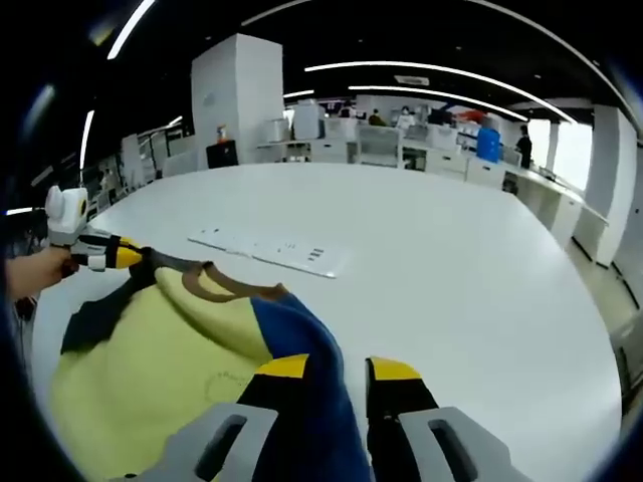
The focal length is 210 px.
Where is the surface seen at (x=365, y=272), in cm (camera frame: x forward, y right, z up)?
(23.8, 3.6, -1.7)

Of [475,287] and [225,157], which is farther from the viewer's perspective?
[225,157]

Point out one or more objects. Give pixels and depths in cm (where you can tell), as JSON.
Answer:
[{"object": "strip", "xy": [267, 248], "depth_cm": 28.5}, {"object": "shirt", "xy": [151, 351]}, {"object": "blue sleeve", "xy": [301, 346], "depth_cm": 12.8}]

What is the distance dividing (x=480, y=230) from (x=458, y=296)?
202mm

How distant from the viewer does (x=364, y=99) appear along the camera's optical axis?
5.179 metres

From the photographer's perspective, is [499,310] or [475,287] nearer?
[499,310]

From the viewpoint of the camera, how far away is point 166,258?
22.1 cm

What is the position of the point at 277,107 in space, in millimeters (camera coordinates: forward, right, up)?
(2481, -805, 2193)

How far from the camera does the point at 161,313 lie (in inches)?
6.97

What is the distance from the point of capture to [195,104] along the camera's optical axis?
6.391 ft

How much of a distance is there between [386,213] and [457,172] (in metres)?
1.742

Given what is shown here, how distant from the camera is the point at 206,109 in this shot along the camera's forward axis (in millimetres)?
1967

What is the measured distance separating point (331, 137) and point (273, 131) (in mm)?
684

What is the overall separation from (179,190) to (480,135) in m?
2.494

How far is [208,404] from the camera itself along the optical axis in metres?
0.109

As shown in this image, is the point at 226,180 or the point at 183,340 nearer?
the point at 183,340

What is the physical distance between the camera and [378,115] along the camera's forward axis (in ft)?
17.225

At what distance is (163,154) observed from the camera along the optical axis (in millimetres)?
3685
